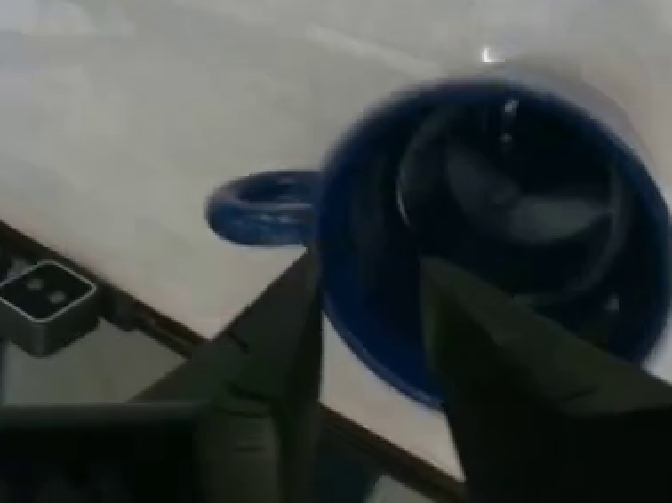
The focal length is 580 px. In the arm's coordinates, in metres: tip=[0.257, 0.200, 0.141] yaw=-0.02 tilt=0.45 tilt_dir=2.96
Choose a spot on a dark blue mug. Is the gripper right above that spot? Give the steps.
Dark blue mug: at (486, 176)
Where the gripper would land: (504, 146)
Offset right in the picture ≈ -0.006 m
Offset up in the picture ≈ -0.013 m
Picture right, in the arm's axes = (cos(yaw), sin(yaw)) = (cos(-0.02), sin(-0.02)) = (1.000, -0.020)
Picture up, in the arm's axes = (-sin(yaw), cos(yaw)) = (0.020, 1.000)
Move = offset right · picture right + offset up · picture up = -0.006 · (1.000, -0.020) + (-0.013) · (0.020, 1.000) = (-0.006, -0.013) m
Goal = tip + move = (0.257, 0.200) + (-0.006, -0.013) = (0.251, 0.187) m
Distance to move = √((-0.006)² + (-0.013)²) = 0.014 m
Lined up (within 0.02 m)? 0.014 < 0.02, so yes
